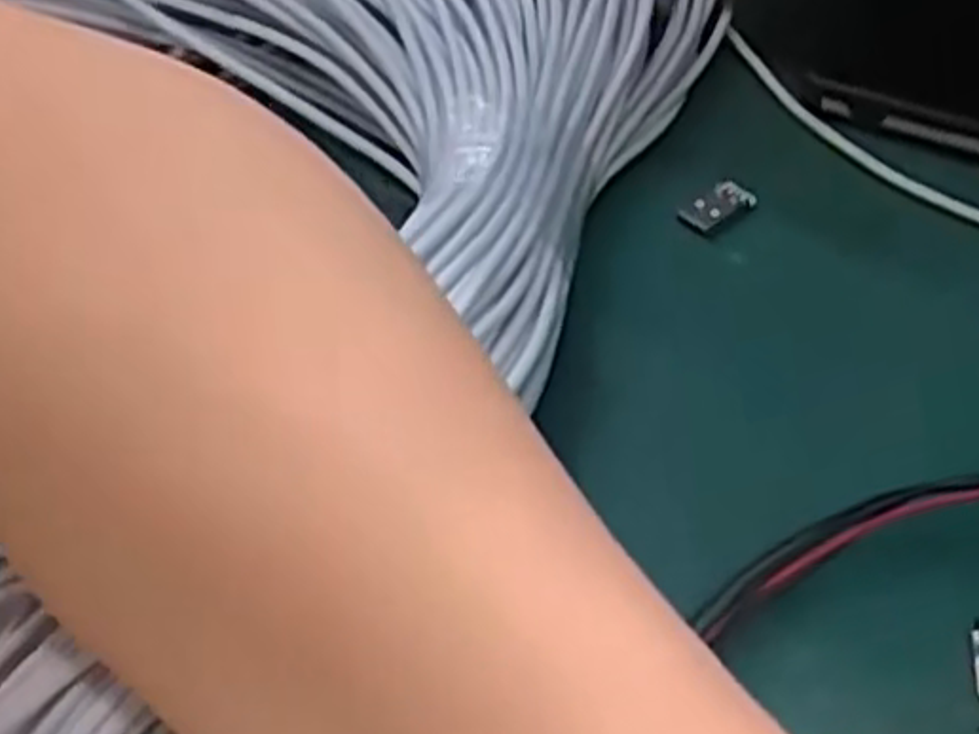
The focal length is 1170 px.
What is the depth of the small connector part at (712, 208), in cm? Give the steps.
Opposite edges: (688, 228), (748, 189)
Physical size ≈ 2.0 cm
Size in the image = sqrt((748 - 688)^2 + (228 - 189)^2) = 72 px
Distance = focal length * physical size / size in the image = 1170 * 2.0 / 72 = 32.5 cm
